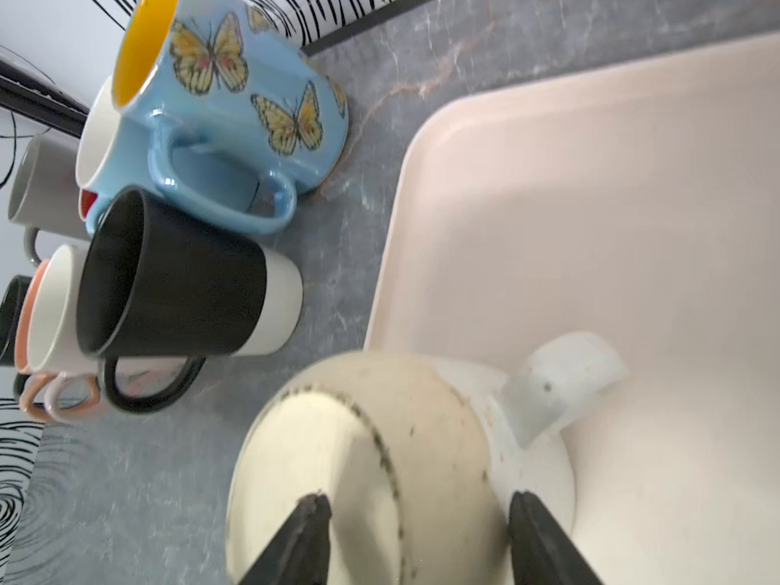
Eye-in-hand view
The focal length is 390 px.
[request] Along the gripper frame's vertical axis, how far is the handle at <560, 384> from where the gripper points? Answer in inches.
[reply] 0.8 inches up
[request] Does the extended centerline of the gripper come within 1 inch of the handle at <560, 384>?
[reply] no
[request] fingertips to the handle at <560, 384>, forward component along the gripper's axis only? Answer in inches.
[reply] 0.7 inches
